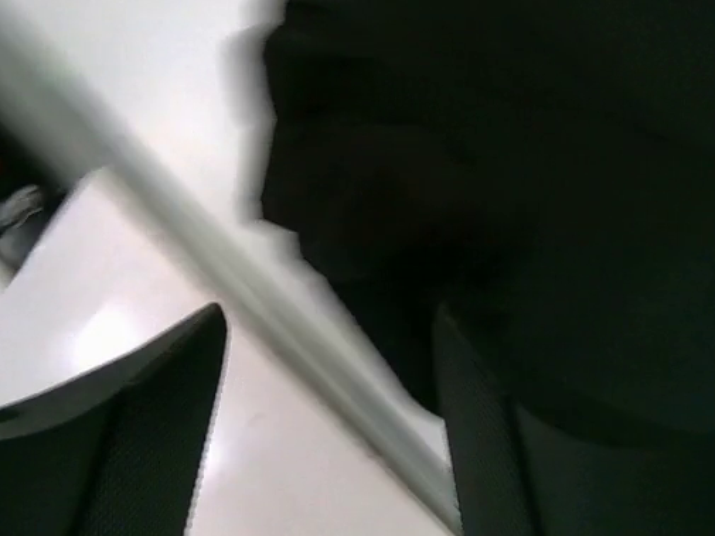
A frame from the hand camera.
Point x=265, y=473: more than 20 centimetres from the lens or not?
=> yep
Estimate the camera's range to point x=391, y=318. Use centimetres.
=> 30.4 centimetres
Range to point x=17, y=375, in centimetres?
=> 42.7 centimetres
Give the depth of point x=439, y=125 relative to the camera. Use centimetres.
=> 26.4 centimetres
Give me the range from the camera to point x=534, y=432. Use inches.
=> 2.8 inches
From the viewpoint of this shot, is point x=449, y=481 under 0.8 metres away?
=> yep
